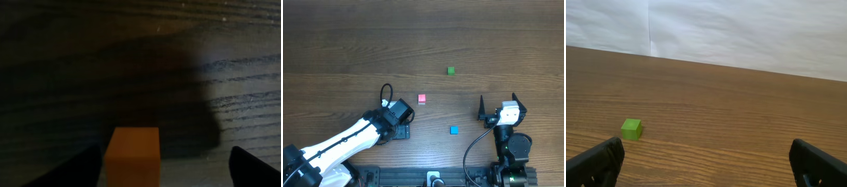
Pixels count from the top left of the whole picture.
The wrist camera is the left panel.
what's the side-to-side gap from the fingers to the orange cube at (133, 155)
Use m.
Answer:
0.012 m to the left
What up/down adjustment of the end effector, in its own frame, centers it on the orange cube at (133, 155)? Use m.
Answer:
0.017 m up
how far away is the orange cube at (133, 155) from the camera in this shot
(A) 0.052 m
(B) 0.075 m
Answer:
(B)
